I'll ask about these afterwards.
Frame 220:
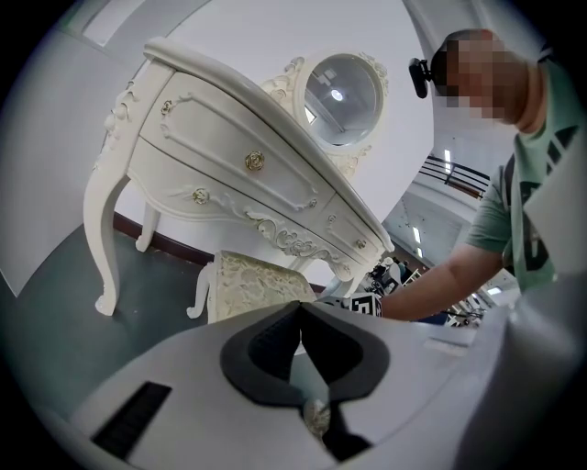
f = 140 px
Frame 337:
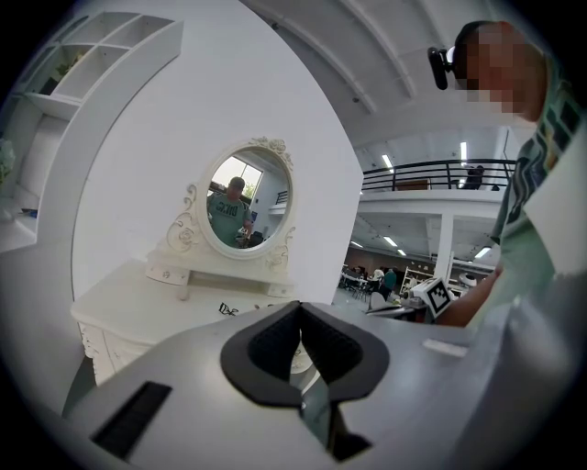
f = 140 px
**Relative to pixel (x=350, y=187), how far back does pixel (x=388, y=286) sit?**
approximately 378.0cm

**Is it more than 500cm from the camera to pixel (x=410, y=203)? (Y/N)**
N

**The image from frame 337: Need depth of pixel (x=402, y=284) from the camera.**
approximately 570.6cm

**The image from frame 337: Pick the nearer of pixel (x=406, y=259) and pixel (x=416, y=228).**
pixel (x=416, y=228)

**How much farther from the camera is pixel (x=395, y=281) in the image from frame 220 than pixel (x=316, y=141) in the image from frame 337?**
36.2cm

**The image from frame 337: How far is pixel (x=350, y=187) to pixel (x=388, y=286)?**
approximately 576.6cm

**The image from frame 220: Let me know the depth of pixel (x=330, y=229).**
approximately 39.6cm

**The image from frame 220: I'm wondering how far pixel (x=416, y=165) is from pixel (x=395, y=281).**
approximately 122.9cm

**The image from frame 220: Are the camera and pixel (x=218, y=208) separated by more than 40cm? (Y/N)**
N

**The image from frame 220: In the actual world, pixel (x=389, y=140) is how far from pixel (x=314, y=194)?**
approximately 92.4cm

